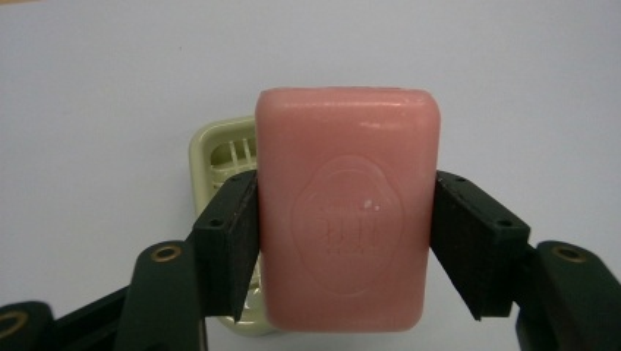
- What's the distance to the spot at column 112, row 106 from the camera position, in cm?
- The camera is 23.5 cm from the spot at column 112, row 106.
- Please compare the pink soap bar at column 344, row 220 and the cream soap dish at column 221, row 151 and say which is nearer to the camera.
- The pink soap bar is the nearer one.
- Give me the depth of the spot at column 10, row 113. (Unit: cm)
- The depth is 22.6 cm.
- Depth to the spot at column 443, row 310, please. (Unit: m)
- Somewhere near 0.186 m.
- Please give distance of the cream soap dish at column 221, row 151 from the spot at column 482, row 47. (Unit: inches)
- roughly 10.2 in
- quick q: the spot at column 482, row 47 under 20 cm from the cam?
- No
